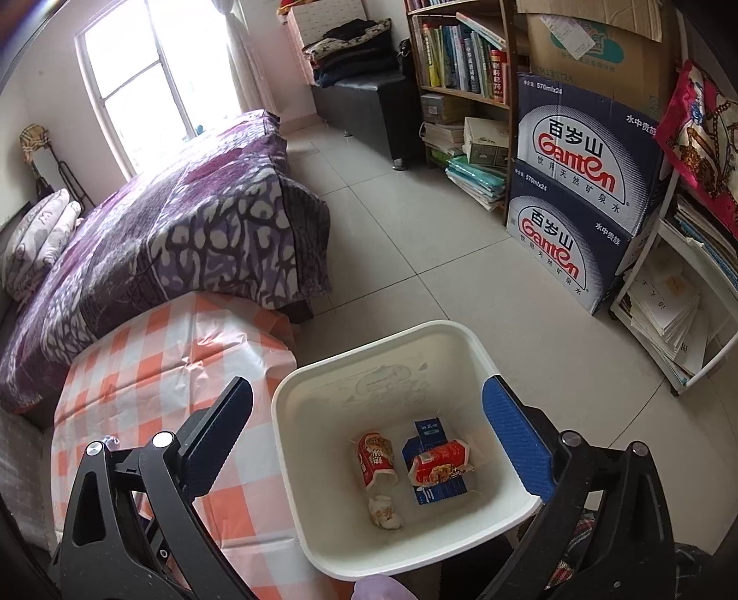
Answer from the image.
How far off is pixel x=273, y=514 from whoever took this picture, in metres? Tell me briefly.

Looking through the camera, pixel x=273, y=514 is about 0.195 m away.

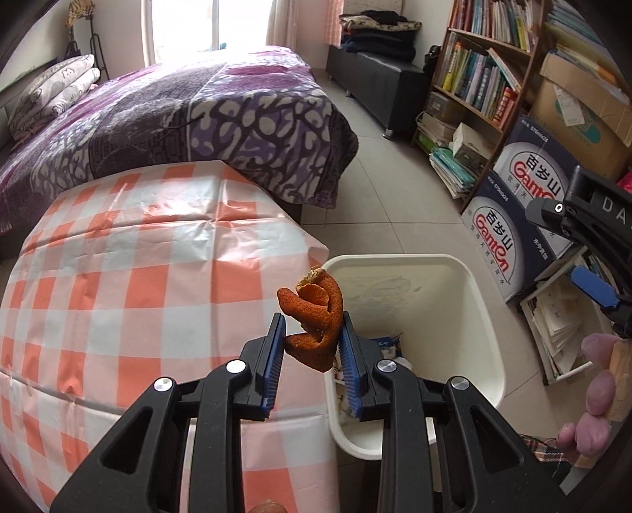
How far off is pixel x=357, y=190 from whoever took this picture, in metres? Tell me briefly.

Looking through the camera, pixel x=357, y=190 is about 0.787 m away.

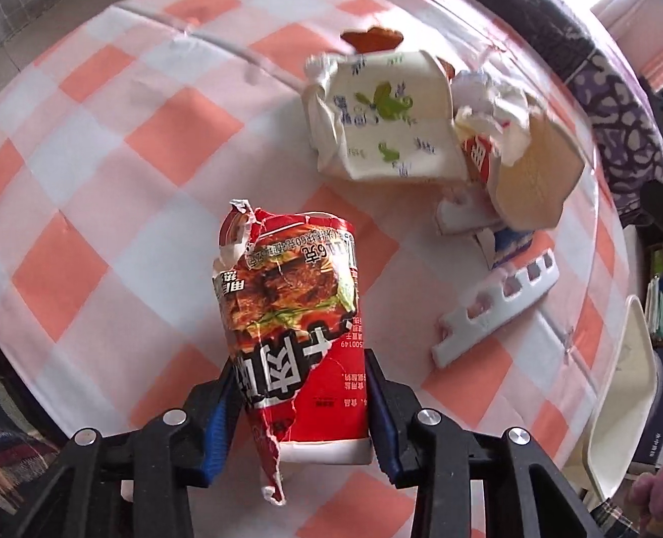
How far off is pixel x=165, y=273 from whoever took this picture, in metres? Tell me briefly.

Looking through the camera, pixel x=165, y=273 is about 0.140 m away.

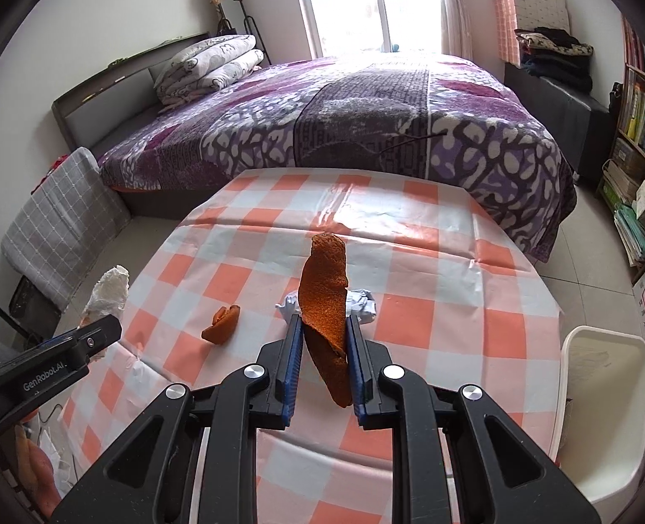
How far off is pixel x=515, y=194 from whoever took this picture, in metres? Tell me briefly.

Looking through the camera, pixel x=515, y=194 is about 0.339 m away.

